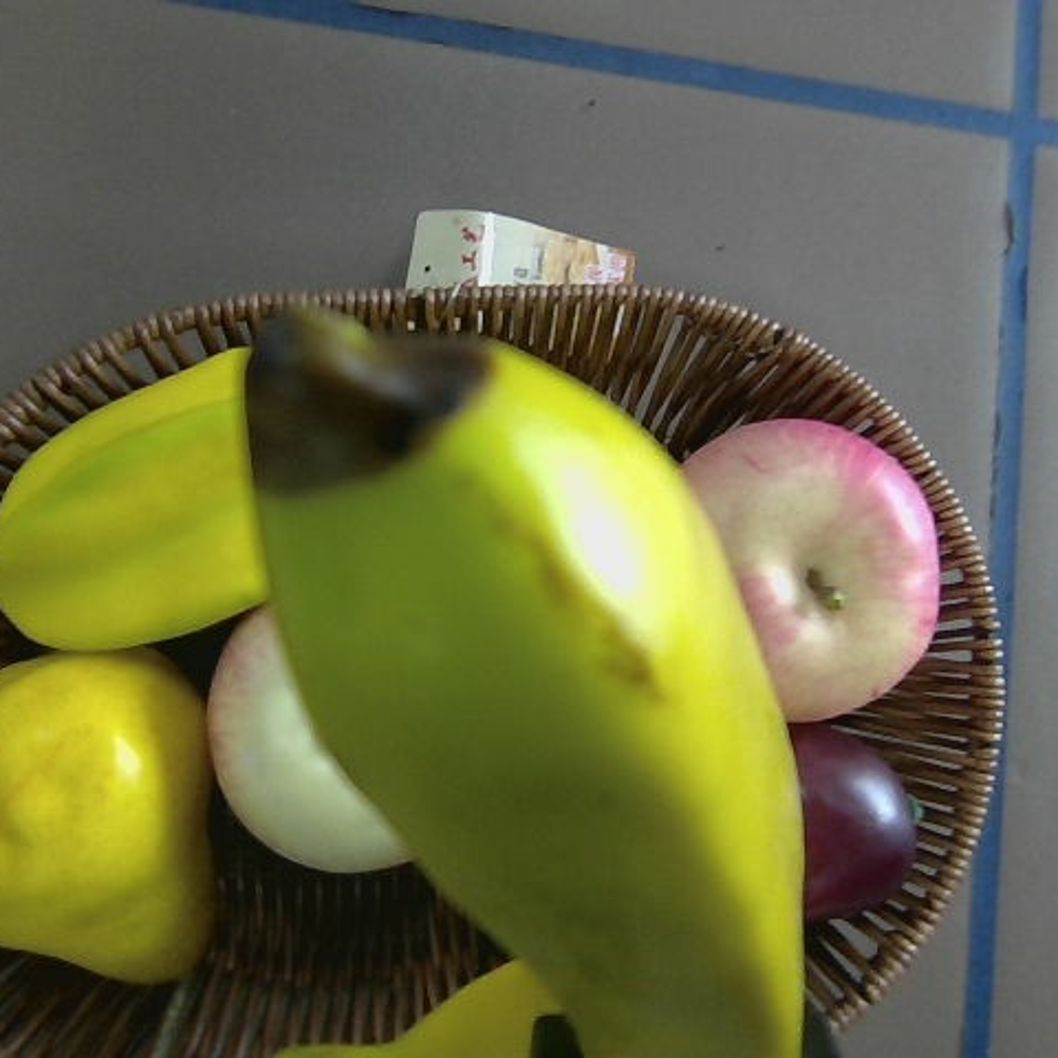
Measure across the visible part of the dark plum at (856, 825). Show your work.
Real span ≈ 4.5 cm
Edges: (850, 738), (863, 909)
Apparent span = √((863 - 850)² + (909 - 738)²) = 171 px
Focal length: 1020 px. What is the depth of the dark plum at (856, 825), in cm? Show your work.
Depth = focal length × real span / apparent span = 1020 × 4.5 / 171 = 26.8 cm
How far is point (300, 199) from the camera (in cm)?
32.3
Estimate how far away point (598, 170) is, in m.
0.340
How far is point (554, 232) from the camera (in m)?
0.334
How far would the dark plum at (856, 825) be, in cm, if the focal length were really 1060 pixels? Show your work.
Depth = focal length × real span / apparent span = 1060 × 4.5 / 171 = 27.9 cm
